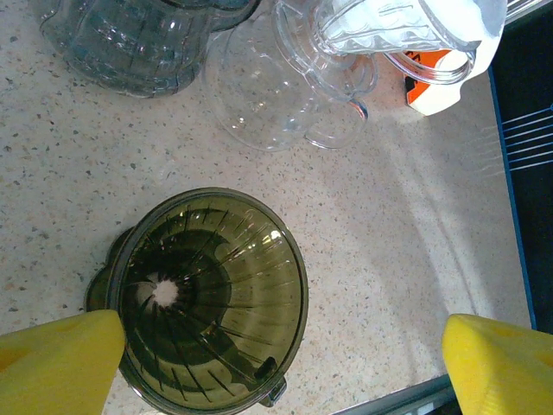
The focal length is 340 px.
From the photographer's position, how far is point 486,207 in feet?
1.937

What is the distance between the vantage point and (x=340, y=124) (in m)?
0.375

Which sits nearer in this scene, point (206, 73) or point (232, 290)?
point (232, 290)

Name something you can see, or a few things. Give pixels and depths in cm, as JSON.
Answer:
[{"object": "dripper", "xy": [212, 298], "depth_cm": 21.7}]

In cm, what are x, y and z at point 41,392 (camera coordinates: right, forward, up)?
(-4.5, 6.4, -3.5)

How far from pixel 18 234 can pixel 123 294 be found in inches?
3.54

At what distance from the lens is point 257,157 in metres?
0.294

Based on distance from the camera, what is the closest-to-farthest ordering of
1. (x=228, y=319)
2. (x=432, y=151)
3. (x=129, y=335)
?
(x=129, y=335)
(x=228, y=319)
(x=432, y=151)

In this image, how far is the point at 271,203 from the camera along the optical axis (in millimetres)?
294

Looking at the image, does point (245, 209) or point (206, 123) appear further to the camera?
point (206, 123)

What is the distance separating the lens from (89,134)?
213 millimetres

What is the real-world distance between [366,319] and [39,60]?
1.121 ft

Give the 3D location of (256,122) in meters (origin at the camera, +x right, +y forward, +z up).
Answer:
(-0.017, 0.285, 0.072)

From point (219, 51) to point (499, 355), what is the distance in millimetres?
261

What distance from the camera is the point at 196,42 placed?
0.692ft

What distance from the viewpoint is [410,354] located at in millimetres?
376

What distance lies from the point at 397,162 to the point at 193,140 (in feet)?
0.920

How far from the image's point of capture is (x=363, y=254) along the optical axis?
358mm
